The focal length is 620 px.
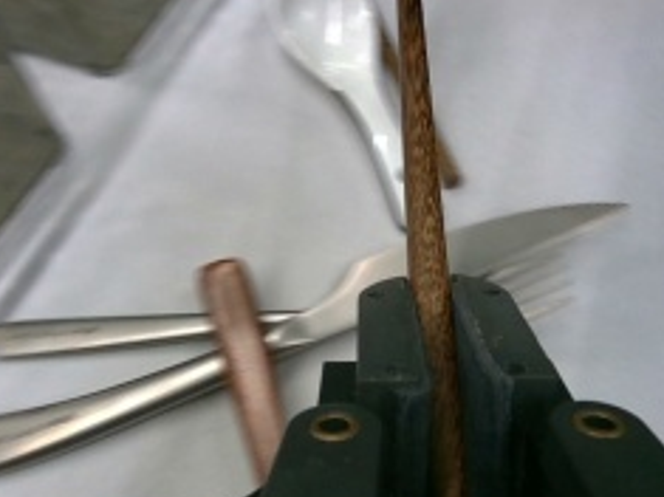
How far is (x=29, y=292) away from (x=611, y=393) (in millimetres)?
202

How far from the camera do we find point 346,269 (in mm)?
221

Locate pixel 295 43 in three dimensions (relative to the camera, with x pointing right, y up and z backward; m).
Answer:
(-0.015, 0.086, -0.265)

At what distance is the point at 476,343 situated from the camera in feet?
0.276

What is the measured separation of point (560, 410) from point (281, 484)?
0.032 meters

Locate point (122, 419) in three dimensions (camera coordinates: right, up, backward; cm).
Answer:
(-6.5, -5.3, -19.3)

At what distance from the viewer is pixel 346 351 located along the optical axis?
0.667 ft

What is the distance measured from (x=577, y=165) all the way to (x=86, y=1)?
0.663 feet

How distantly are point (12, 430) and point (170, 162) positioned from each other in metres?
0.113

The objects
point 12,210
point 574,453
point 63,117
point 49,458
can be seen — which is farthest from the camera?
point 63,117

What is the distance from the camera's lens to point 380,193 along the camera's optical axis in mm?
238

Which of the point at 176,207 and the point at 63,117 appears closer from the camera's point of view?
the point at 176,207

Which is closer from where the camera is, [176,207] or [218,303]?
[218,303]

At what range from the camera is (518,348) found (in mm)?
80

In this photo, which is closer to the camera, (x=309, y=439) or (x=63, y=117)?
(x=309, y=439)

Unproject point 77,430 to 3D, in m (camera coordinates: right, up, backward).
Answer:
(-0.078, -0.056, -0.191)

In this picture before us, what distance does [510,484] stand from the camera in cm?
7.3

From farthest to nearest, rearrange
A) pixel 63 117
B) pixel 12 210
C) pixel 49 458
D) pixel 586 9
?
1. pixel 586 9
2. pixel 63 117
3. pixel 12 210
4. pixel 49 458

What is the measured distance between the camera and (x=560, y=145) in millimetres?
246

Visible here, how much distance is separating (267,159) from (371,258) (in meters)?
0.068

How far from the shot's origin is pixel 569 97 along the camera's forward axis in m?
0.260

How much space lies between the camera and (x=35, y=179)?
243mm

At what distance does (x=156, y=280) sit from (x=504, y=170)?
138mm
